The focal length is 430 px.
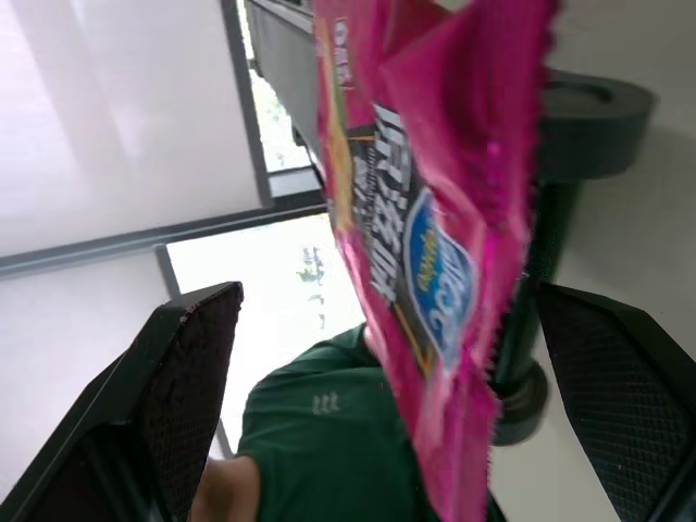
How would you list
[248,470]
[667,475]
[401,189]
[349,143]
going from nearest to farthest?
1. [667,475]
2. [401,189]
3. [349,143]
4. [248,470]

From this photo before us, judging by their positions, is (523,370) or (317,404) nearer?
(523,370)

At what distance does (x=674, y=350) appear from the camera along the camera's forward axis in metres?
0.07

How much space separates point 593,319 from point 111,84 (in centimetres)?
99.5

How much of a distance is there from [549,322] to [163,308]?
0.08m

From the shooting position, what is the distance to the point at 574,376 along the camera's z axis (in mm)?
85

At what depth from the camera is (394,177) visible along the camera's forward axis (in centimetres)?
11.5

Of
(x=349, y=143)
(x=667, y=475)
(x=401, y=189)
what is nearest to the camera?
(x=667, y=475)

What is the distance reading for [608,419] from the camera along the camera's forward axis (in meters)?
0.07

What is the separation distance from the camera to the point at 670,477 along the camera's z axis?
6.1cm

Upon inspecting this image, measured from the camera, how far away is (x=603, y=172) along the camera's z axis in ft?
0.26

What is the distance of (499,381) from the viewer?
0.392 feet

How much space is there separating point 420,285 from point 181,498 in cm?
6.9

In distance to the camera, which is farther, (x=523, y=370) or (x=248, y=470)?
(x=248, y=470)

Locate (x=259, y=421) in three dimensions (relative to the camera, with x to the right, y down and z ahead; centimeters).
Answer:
(-17.7, 31.8, 85.3)

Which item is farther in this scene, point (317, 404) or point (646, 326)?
point (317, 404)

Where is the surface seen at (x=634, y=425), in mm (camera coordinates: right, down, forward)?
(45, 26, 67)

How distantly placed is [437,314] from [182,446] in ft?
0.19

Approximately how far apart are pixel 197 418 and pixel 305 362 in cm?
85.0

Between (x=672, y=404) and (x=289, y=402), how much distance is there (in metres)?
0.85

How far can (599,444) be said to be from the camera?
3.05 inches

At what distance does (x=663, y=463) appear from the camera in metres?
0.06

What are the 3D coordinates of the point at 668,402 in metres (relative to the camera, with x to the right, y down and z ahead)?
(0.045, 0.020, 0.060)
